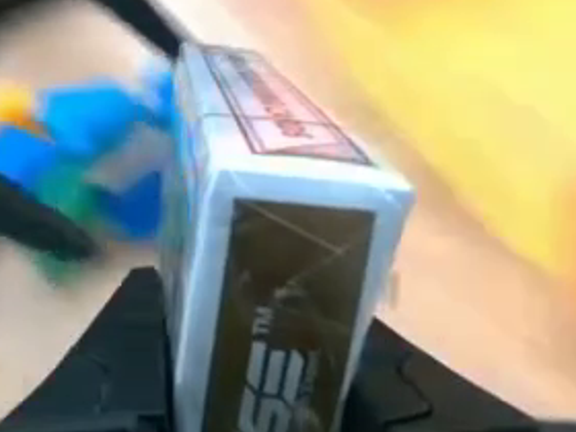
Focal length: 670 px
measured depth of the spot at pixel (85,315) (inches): 13
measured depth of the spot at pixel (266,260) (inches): 2
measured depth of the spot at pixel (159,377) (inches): 3
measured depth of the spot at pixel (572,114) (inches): 14
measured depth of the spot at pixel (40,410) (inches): 2
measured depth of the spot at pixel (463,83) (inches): 16
